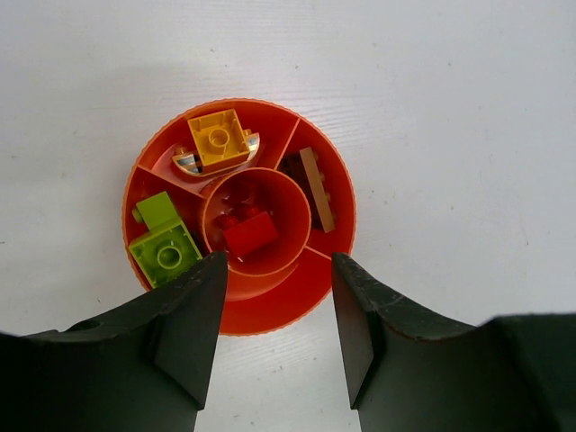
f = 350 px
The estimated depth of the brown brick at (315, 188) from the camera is 10.0 inches.
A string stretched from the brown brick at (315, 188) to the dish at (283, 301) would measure 3.4 inches.
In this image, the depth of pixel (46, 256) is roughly 10.6 inches.
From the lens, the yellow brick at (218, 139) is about 9.1 inches away.
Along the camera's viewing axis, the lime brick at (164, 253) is 7.8 inches out.
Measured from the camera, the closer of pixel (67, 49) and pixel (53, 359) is pixel (53, 359).
